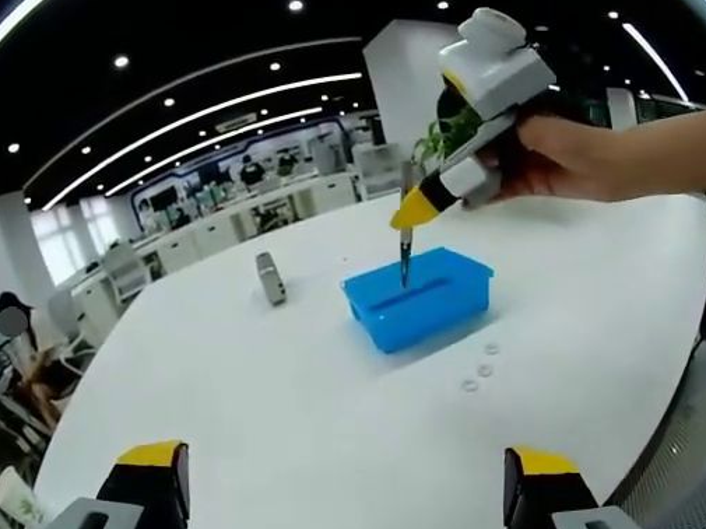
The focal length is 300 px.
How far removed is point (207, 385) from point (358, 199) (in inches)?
106.03

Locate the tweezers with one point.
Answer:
(403, 256)

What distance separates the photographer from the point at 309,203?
2881mm

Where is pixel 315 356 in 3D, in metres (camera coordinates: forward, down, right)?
(0.348, 0.112, -0.046)

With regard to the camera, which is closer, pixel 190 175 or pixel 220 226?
pixel 220 226

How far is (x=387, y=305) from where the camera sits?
40.9cm

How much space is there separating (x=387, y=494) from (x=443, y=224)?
0.632 meters

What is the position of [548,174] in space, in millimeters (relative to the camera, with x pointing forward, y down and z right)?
(183, -74, 148)

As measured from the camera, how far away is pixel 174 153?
4.592 metres

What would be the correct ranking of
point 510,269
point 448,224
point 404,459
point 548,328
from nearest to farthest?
point 404,459
point 548,328
point 510,269
point 448,224

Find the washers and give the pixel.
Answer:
(484, 371)

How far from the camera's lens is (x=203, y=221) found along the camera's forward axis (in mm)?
2453

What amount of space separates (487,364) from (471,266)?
0.147m

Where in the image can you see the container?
[420, 300]

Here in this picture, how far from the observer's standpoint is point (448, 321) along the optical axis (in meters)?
0.333

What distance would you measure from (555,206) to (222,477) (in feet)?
3.041

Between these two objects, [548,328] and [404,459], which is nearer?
[404,459]

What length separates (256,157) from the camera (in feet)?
16.338

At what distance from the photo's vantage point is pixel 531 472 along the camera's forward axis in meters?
0.064

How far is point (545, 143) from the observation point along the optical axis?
0.155 metres
